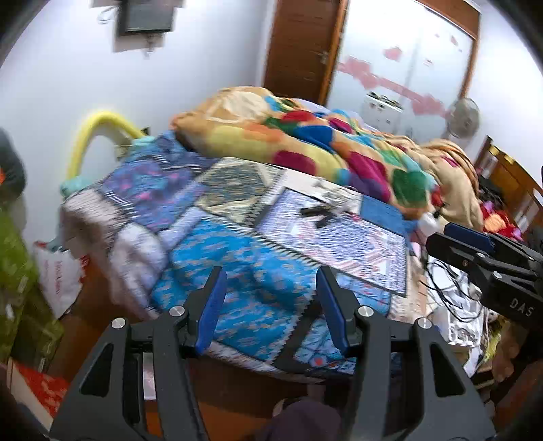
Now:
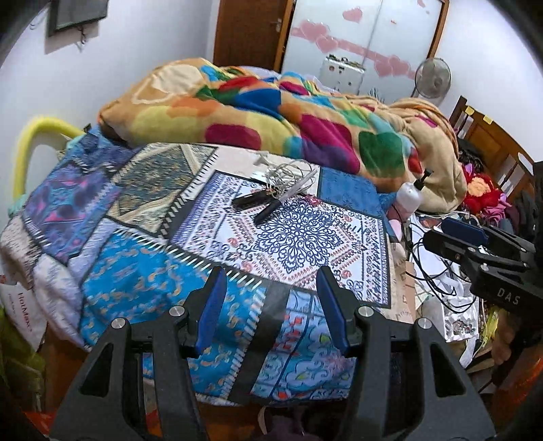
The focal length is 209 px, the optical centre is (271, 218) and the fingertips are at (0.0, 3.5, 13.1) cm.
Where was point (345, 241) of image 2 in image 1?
[377, 247]
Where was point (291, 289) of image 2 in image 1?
[339, 272]
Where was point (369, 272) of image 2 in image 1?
[392, 270]
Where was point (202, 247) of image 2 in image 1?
[278, 237]
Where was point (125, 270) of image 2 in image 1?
[215, 245]
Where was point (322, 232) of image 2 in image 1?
[361, 239]
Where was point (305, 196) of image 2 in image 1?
[350, 214]
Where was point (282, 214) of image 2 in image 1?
[333, 223]
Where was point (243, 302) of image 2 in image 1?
[305, 276]
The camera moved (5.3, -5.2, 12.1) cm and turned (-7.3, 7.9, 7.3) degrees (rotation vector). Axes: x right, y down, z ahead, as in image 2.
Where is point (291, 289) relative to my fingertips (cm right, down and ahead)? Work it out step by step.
Same point in image 1: (339, 272)
Lens distortion: small
Corrected for the turn = (339, 272) rotated by (7.3, -7.9, -7.3) degrees = (311, 236)
Parallax in y = 236 − 289 = -53 px
Pixels from centre = 236 − 218 = 18 px
Depth = (focal length × move down − pixels from centre × move ahead) ÷ parallax = (209 × (-5.2) − 18 × 12.1) ÷ (-53) = (-1086.8 − 217.8) ÷ (-53) = -1304.6 ÷ (-53) = 24.6 cm
Right of the camera ≈ 2.5 cm
Down from the camera ≈ 8.7 cm
From the fingertips = (right, down, depth) − fingertips = (2.5, 8.7, 24.6) − (0.0, 3.5, 13.1) = (2.5, 5.2, 11.5) cm
Between the fingers? no
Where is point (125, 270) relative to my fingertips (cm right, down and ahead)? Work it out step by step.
Same point in image 1: (215, 245)
Lens distortion: too large to triangulate
Depth by eye ≈ 22.4 cm
Right of the camera ≈ -19.7 cm
Down from the camera ≈ 7.0 cm
From the fingertips = (right, down, depth) − fingertips = (-19.7, 7.0, 22.4) − (0.0, 3.5, 13.1) = (-19.7, 3.5, 9.3) cm
Between the fingers? no
